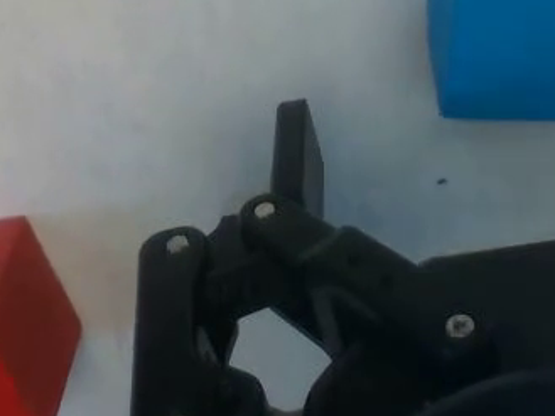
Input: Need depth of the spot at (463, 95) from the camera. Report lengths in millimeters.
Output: 230 millimeters.
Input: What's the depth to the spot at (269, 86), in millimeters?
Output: 290 millimeters.
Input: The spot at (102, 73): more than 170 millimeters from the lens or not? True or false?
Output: True.
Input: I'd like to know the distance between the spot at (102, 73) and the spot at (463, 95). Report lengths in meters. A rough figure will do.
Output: 0.11 meters.
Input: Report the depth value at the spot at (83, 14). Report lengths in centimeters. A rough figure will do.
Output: 28 centimeters.
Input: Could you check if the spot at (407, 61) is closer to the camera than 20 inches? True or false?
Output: True.
